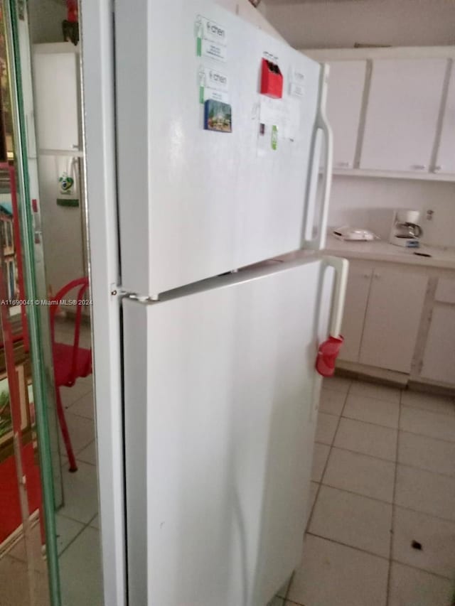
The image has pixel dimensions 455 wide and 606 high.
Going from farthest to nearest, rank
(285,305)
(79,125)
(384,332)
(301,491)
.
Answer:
(384,332), (301,491), (285,305), (79,125)

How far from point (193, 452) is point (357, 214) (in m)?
2.88

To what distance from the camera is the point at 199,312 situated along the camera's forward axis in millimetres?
796

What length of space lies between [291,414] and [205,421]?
0.40 meters

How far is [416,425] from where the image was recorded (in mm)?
2588

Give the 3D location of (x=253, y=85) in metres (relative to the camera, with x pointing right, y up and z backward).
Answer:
(0.05, 0.41, -0.83)

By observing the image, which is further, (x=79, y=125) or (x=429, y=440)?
(x=429, y=440)

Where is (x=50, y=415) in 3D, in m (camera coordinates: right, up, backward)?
(-0.33, -0.21, -0.82)

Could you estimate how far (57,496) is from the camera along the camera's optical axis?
33.6 inches

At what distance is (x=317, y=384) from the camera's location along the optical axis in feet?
4.29

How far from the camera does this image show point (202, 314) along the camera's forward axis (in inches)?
31.8

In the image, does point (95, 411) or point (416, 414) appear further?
point (416, 414)

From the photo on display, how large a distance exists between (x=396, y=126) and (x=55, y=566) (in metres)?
2.94

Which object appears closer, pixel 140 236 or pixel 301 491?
pixel 140 236

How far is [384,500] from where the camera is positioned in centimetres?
198

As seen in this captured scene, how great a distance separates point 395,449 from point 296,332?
157 cm

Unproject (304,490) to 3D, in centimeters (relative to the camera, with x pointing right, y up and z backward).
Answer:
(25, -60, -141)

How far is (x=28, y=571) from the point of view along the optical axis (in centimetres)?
107

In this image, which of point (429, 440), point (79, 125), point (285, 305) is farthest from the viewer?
point (429, 440)

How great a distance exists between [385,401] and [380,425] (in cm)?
33

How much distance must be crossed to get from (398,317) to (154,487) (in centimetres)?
241

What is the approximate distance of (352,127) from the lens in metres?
2.93

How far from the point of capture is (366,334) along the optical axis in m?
2.95
